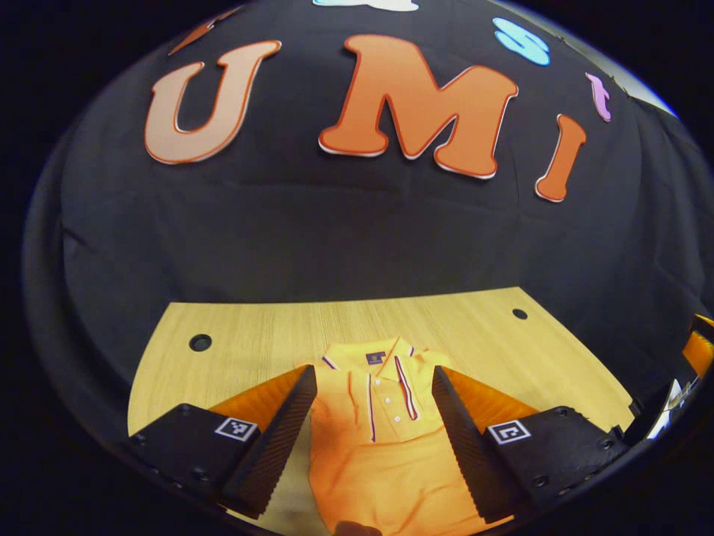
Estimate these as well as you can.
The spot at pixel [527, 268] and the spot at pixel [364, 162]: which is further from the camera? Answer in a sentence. I'd go with the spot at pixel [527, 268].
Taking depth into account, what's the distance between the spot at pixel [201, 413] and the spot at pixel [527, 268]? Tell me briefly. About 0.883 meters.
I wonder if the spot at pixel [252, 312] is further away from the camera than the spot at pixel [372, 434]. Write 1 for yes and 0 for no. 1
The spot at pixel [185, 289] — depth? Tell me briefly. Around 0.498 meters.
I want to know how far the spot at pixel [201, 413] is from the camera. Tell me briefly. Depth: 0.067 meters.
